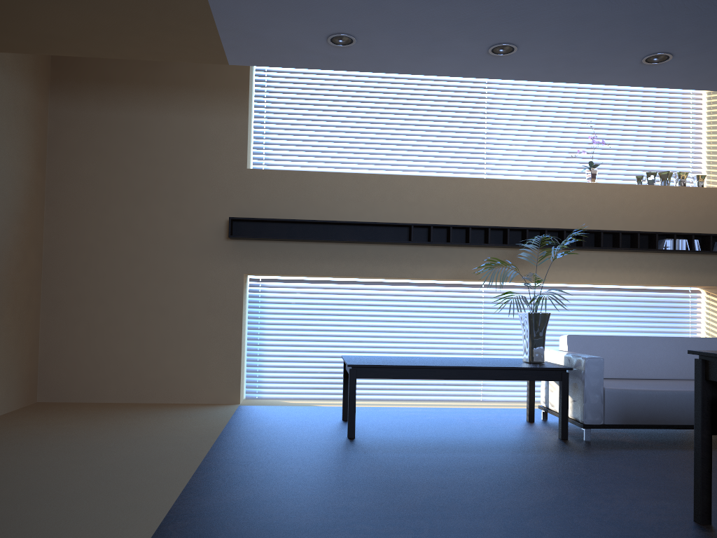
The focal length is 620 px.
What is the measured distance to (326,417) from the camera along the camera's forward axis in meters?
5.99

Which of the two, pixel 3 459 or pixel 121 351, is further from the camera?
pixel 121 351

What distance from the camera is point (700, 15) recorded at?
4.04 m

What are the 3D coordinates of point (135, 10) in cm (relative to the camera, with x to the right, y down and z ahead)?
(-150, -184, 416)

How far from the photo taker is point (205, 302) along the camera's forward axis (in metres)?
6.64

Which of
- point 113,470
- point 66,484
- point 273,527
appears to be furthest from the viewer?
point 113,470

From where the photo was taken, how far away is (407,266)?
683 centimetres

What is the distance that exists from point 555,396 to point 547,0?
3431 mm

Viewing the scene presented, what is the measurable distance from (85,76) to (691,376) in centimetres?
689

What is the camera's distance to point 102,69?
6.63m

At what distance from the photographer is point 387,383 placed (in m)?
7.13

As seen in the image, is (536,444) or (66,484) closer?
(66,484)

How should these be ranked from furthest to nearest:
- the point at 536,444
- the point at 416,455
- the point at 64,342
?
1. the point at 64,342
2. the point at 536,444
3. the point at 416,455

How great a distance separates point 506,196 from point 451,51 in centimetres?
256

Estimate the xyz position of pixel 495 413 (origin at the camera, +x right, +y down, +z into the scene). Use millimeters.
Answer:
(1415, 1325, 6416)

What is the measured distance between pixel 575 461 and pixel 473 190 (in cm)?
339

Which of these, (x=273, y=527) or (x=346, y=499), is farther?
(x=346, y=499)

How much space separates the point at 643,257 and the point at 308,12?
4.86 metres

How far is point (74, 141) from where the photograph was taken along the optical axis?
6580 mm

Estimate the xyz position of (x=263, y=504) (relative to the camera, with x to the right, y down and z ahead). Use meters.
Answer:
(-0.51, 1.18, 3.35)

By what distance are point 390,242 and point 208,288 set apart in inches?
79.1

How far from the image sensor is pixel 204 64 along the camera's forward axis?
6.72 metres

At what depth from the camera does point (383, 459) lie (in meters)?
4.41
